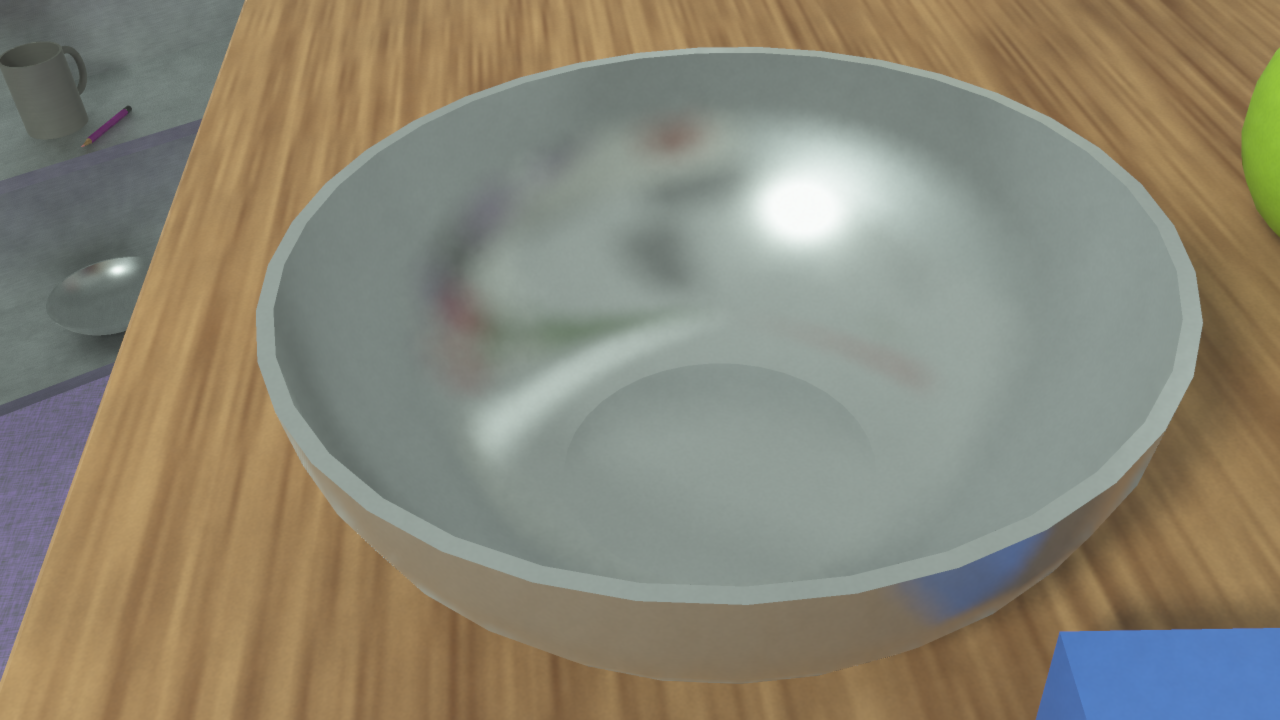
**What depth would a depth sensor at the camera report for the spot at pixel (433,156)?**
The depth is 0.263 metres.

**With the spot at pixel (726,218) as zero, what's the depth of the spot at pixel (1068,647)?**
My estimate is -0.112 metres.

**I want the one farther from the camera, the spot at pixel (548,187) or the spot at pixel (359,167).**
The spot at pixel (548,187) is the more distant one.

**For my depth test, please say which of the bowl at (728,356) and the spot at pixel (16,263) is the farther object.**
That's the spot at pixel (16,263).

